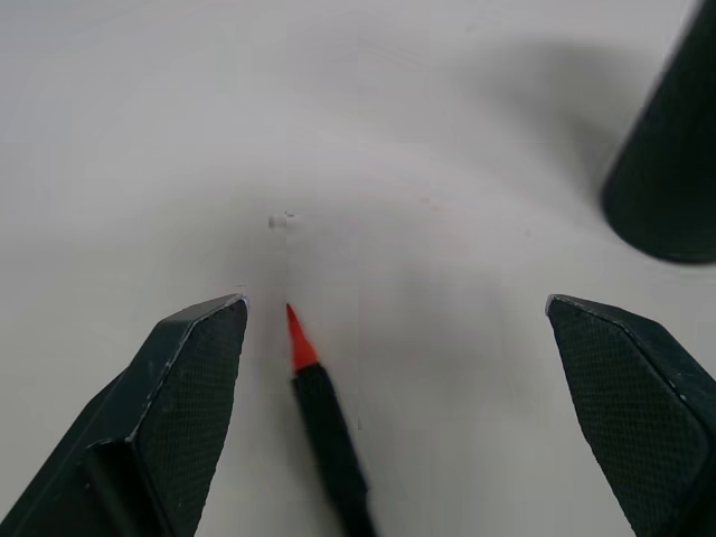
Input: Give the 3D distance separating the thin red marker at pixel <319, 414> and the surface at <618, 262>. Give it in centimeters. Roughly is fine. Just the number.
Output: 13
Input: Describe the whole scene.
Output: Two dark gripper jaws with textured inner faces are open above a pale, slightly marked surface. A thin black object with a pointed red tip lies between them, closer to the left jaw. A dark, rounded object is partly visible at the upper right, and soft shadows fall across the surface.
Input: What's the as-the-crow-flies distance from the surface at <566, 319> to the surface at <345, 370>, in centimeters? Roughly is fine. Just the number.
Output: 8
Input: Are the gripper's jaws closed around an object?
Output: No, the jaws are open with nothing held between them.
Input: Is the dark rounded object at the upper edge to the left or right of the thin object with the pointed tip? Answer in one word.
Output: Right
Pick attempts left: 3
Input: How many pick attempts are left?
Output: There are 3 pick attempts left.
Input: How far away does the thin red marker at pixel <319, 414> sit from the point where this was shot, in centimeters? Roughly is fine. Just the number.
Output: 15
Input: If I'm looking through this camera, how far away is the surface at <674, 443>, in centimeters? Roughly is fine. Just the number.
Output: 6
